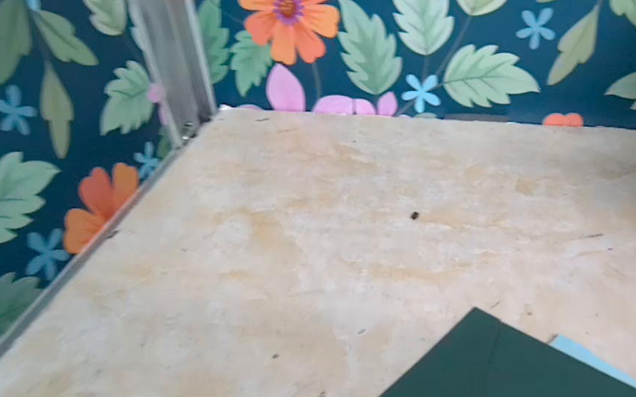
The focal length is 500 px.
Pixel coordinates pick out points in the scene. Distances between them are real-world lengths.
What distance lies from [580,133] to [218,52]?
12.39 inches

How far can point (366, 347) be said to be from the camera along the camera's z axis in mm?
236

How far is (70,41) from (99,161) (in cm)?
8.3

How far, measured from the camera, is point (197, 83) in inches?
18.40

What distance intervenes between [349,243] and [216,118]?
0.729ft

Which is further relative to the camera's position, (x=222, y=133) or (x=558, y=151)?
(x=222, y=133)

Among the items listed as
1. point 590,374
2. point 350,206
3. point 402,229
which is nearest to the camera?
point 590,374

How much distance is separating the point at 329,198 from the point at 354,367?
5.71 inches

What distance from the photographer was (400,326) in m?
0.244

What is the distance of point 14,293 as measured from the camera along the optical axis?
354 mm

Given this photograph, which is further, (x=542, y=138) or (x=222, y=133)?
(x=222, y=133)

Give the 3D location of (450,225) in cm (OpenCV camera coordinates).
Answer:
(8.5, 1.7, 30.8)

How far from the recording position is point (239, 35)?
451mm

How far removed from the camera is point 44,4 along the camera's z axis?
1.247 ft

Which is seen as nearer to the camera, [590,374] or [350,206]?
[590,374]

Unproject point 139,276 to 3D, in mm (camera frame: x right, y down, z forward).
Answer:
(-104, 45, 303)

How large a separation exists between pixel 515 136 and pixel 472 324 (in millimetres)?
214

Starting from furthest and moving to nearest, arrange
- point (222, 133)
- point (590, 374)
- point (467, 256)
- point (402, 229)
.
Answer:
1. point (222, 133)
2. point (402, 229)
3. point (467, 256)
4. point (590, 374)

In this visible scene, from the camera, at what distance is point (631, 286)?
247 mm

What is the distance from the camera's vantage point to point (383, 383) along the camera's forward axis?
0.714 ft

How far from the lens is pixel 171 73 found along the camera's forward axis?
1.524ft

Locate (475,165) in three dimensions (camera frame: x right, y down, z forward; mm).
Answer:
(119, -22, 369)

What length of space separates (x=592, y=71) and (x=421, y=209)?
19.0 centimetres
